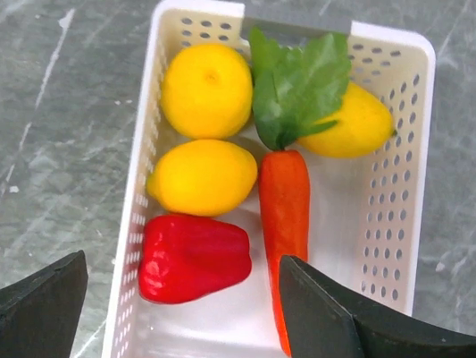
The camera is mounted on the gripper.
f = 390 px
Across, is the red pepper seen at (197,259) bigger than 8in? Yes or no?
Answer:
No
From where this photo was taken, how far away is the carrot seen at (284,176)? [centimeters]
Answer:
30.7cm
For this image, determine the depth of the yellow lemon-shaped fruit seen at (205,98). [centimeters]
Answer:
28.7cm
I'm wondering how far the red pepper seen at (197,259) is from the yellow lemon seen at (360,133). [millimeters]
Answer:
159mm
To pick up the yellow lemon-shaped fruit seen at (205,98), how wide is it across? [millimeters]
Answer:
70mm
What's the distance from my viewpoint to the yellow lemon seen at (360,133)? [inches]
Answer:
11.8in
